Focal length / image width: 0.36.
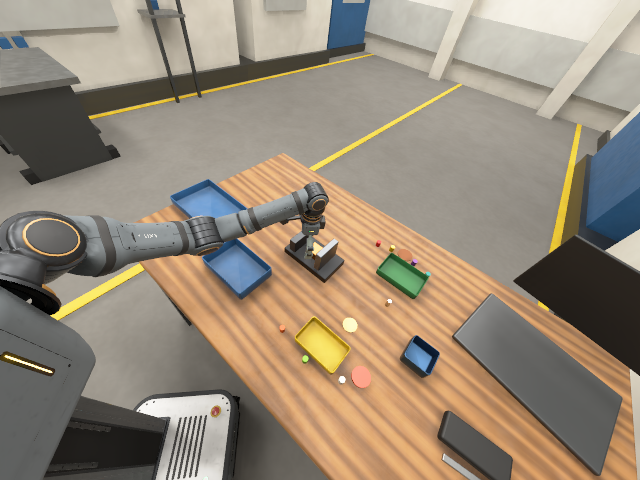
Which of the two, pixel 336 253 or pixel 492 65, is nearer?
pixel 336 253

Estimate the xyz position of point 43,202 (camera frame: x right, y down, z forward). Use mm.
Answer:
(-2416, -328, 2159)

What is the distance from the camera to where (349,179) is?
2.921m

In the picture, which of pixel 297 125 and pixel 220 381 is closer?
pixel 220 381

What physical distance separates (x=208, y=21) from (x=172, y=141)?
213.2cm

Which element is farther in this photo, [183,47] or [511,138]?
[511,138]

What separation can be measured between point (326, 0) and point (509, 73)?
4167mm

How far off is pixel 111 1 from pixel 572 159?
6.704m

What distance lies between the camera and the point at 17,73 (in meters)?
1.988

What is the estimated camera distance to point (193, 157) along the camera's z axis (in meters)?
2.839

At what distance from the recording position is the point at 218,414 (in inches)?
45.44

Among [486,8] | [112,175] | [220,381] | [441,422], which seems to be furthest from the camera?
[486,8]

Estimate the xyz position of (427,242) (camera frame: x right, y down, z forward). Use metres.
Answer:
(0.510, 0.012, 1.172)

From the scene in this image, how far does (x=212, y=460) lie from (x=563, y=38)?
776.2 centimetres

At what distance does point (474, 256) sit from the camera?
2350 mm

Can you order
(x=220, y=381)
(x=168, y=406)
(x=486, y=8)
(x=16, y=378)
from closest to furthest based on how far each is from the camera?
1. (x=16, y=378)
2. (x=168, y=406)
3. (x=220, y=381)
4. (x=486, y=8)

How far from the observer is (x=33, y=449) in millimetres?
322

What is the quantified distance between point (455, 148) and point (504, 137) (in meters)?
1.274

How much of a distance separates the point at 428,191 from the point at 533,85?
4870 millimetres

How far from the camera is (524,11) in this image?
486.3cm

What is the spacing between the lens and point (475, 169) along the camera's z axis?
134.92 inches

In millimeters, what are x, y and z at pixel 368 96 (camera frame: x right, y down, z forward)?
(936, -2770, 4768)

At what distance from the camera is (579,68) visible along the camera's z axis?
4555mm
